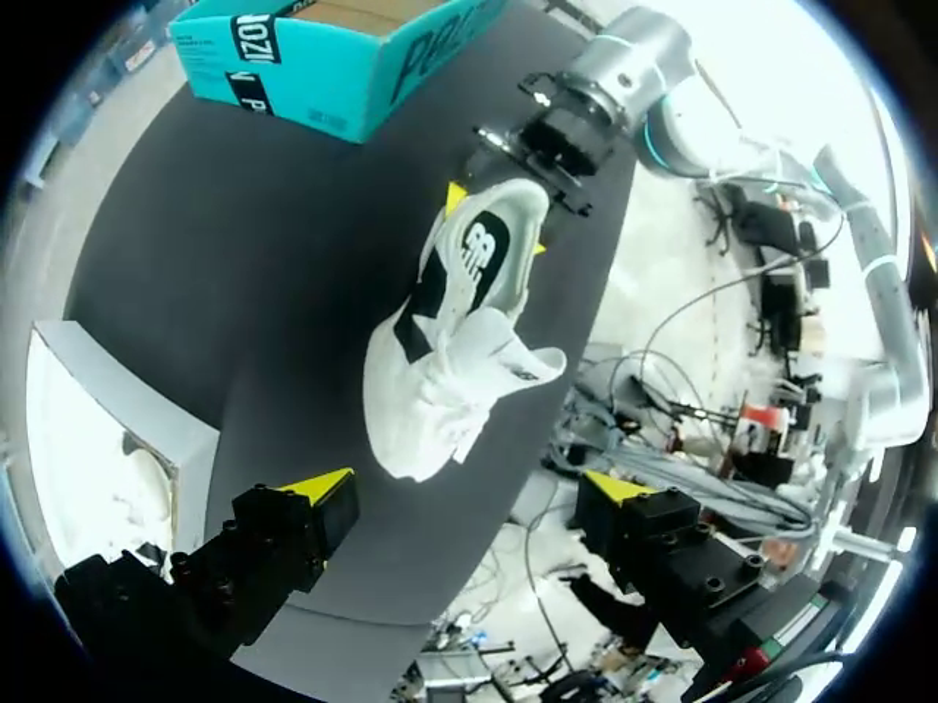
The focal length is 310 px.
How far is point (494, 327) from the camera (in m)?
0.181
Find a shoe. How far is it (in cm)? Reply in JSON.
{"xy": [447, 355], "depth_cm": 22.5}
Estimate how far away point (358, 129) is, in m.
0.233
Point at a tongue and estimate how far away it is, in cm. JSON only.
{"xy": [493, 365], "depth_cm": 19.1}
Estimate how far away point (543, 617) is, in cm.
154.3
